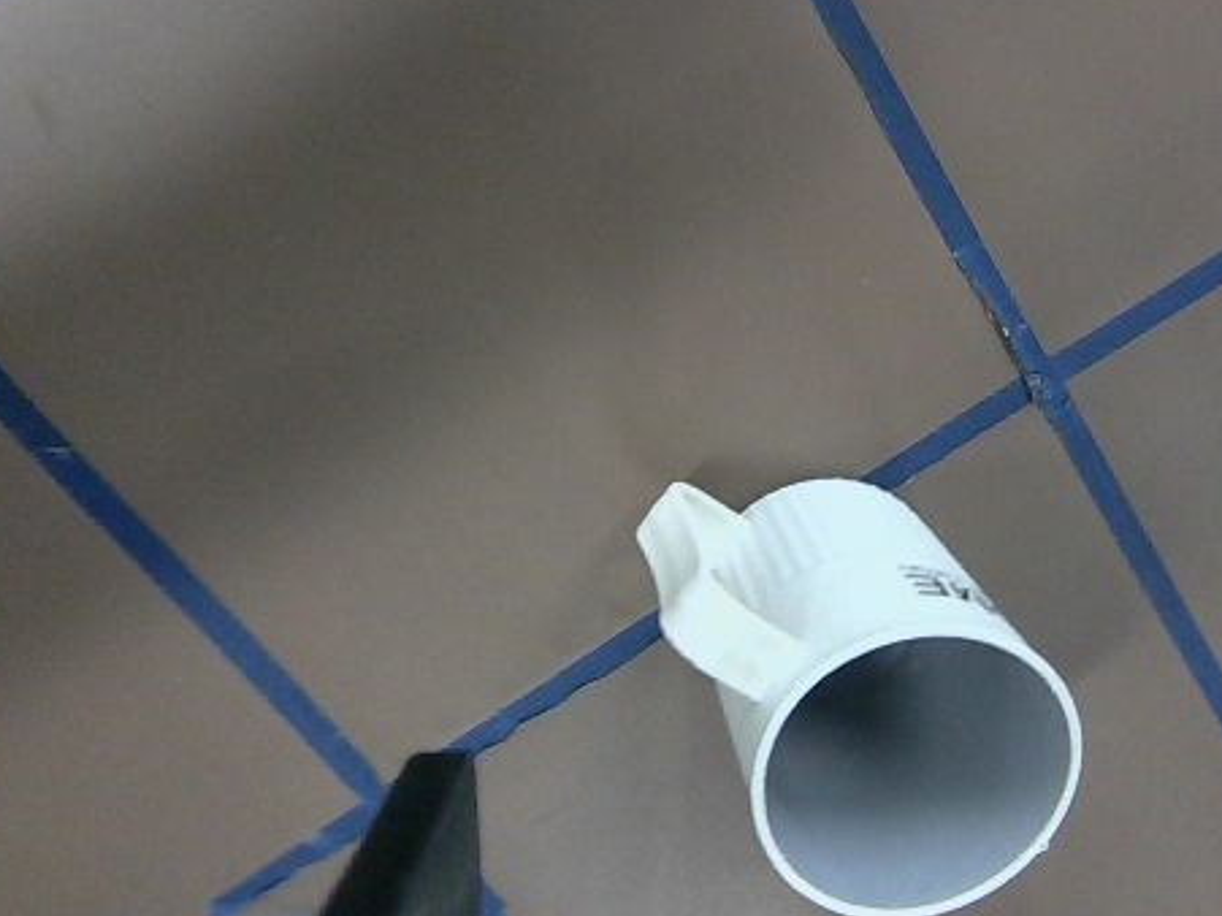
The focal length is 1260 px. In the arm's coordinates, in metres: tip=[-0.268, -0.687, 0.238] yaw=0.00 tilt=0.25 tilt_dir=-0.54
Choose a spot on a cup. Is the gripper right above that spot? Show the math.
Cup: pixel (922, 819)
Going straight down, the gripper lands at: (636, 352)
Offset right in the picture ≈ 0.067 m
Offset up in the picture ≈ -0.123 m
Picture right, in the arm's axes = (cos(yaw), sin(yaw)) = (cos(0.00), sin(0.00)) = (1.000, 0.000)
Picture up, in the arm's axes = (-sin(yaw), cos(yaw)) = (0.000, 1.000)
Move = offset right * picture right + offset up * picture up = 0.067 * (1.000, 0.000) + (-0.123) * (0.000, 1.000) = (0.067, -0.123) m
Target = tip + move = (-0.268, -0.687) + (0.067, -0.123) = (-0.201, -0.810) m
Distance to move = sqrt(0.067^2 + (-0.123)^2) = 0.140 m
Lined up (within 0.02 m)? 0.140 >= 0.02, so no
